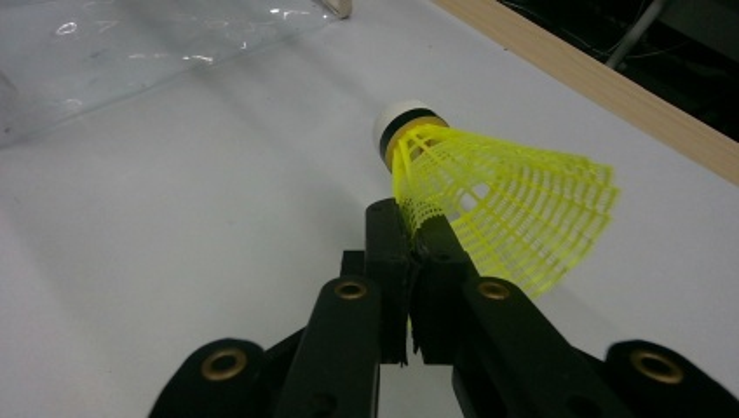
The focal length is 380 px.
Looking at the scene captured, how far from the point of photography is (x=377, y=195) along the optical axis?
190 mm

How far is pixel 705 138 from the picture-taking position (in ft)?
0.935

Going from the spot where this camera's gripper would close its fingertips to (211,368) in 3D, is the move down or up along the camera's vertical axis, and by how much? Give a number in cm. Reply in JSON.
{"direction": "down", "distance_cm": 1.7}

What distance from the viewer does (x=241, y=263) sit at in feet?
0.528

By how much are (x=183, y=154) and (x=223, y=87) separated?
0.053 meters

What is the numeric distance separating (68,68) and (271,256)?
166mm

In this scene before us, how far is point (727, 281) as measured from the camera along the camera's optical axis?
0.190 meters

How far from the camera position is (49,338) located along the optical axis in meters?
0.135

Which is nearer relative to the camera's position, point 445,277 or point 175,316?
point 445,277

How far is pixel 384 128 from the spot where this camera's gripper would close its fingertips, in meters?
0.033

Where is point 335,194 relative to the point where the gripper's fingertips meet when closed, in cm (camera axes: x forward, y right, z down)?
(7.5, -2.5, -1.4)

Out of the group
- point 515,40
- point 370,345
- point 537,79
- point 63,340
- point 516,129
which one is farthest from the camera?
point 515,40

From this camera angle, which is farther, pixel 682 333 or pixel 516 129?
pixel 516 129

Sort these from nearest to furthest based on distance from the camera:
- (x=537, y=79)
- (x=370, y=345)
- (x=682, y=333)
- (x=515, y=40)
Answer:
1. (x=370, y=345)
2. (x=682, y=333)
3. (x=537, y=79)
4. (x=515, y=40)

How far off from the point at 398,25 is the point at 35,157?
0.763 feet

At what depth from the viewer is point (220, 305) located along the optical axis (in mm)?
150

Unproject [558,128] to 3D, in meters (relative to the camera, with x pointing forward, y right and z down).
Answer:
(0.235, 0.118, -0.050)

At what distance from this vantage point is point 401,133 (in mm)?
107

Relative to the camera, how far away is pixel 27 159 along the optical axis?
0.175 meters

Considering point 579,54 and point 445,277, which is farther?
point 579,54

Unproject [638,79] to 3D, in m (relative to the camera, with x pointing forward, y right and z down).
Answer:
(1.382, 0.993, -0.476)

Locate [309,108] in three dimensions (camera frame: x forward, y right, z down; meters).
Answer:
(0.218, -0.034, -0.057)

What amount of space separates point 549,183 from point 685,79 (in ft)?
5.987

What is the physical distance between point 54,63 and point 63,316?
154 millimetres

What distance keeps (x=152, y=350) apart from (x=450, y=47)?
254 mm

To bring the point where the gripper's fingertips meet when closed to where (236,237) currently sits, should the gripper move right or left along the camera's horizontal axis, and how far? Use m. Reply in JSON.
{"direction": "left", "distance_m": 0.067}

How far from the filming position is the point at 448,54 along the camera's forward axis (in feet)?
0.870
